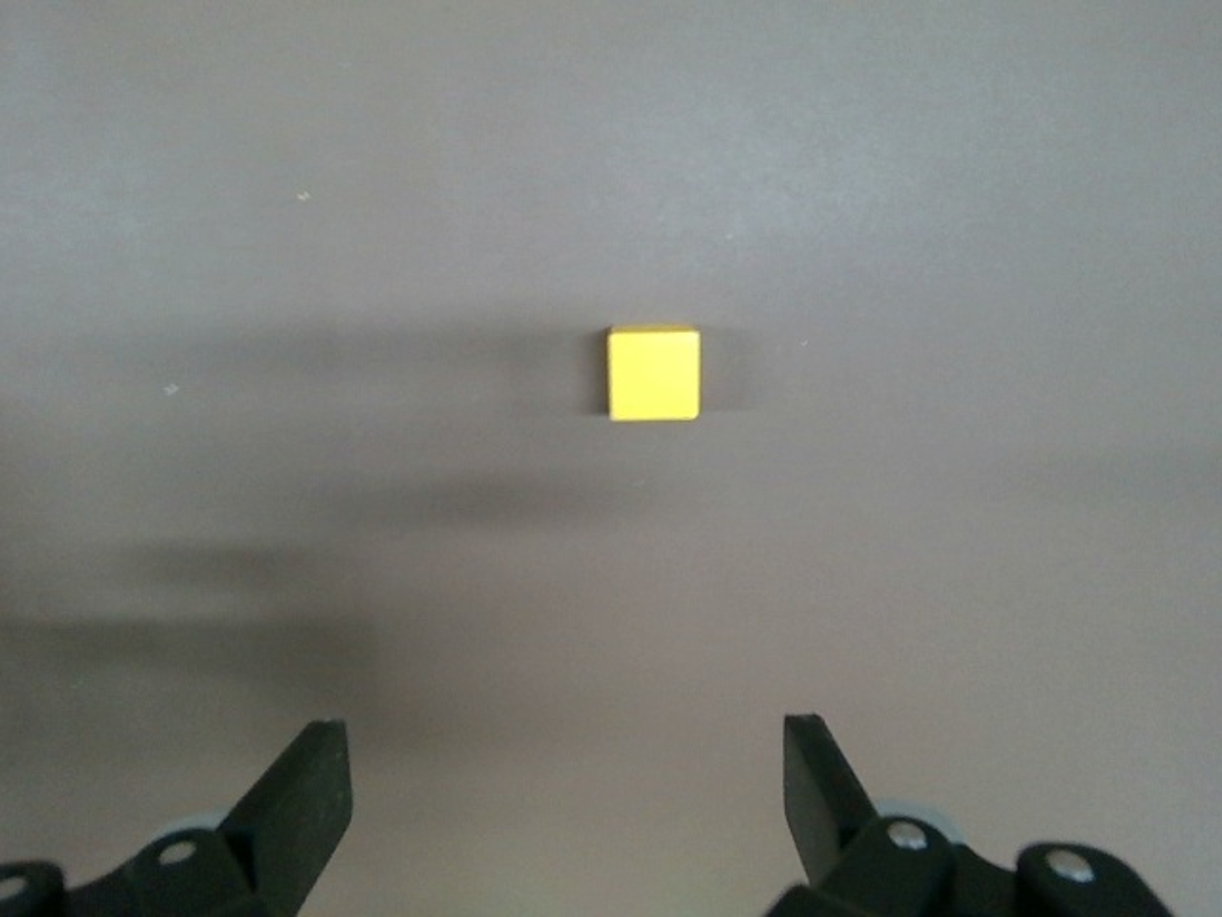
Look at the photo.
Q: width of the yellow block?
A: 53 mm
